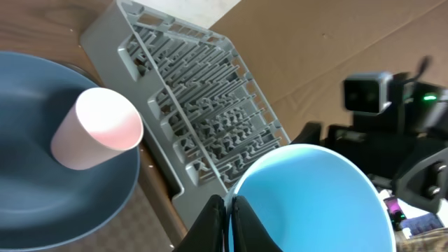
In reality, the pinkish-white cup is 7.0cm wide.
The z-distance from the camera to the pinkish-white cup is 23.2cm.
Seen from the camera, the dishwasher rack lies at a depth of 52.6cm.
